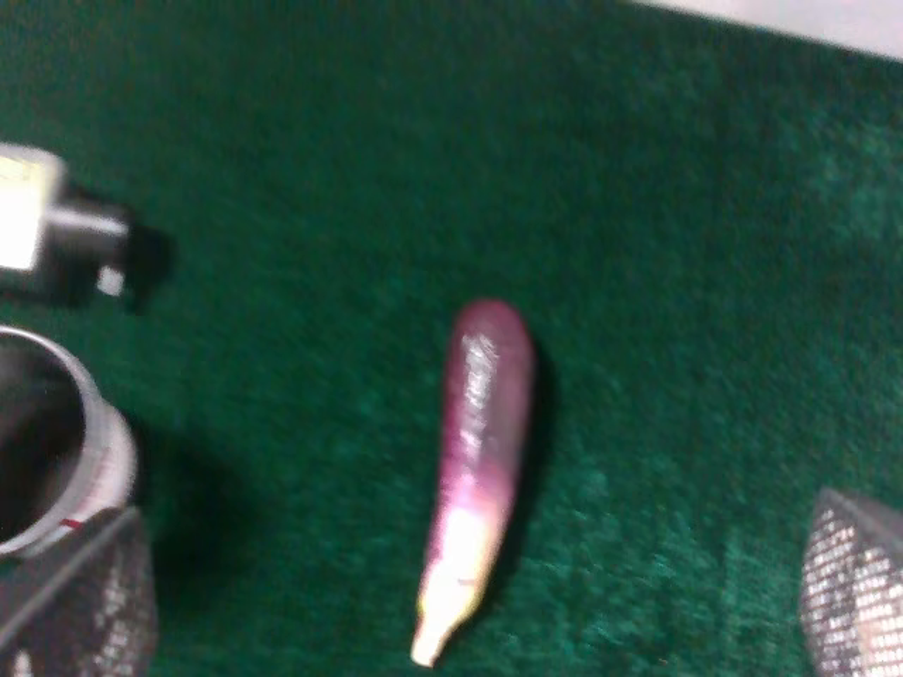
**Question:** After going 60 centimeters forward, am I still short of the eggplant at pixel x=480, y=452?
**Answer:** no

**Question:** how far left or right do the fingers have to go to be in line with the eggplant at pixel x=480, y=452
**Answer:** 1.7 centimeters right

